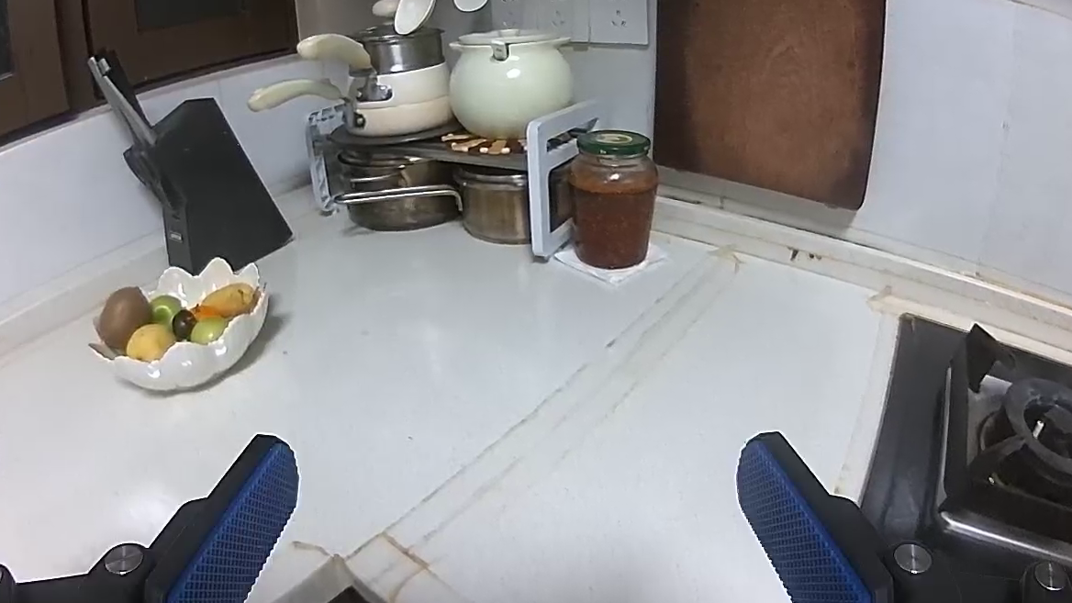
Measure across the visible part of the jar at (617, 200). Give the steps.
Real size ≈ 9.0 cm
Edges: (574, 200), (654, 200)
Apparent size = 654 − 574 = 80 px
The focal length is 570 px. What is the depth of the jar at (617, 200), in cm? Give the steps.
Depth = focal length × real size / apparent size = 570 × 9.0 / 80 = 64.1 cm
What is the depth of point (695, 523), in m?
0.327
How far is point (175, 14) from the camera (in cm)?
66.7
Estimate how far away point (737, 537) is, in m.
0.313
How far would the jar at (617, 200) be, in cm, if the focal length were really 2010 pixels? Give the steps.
Depth = focal length × real size / apparent size = 2010 × 9.0 / 80 = 226.1 cm
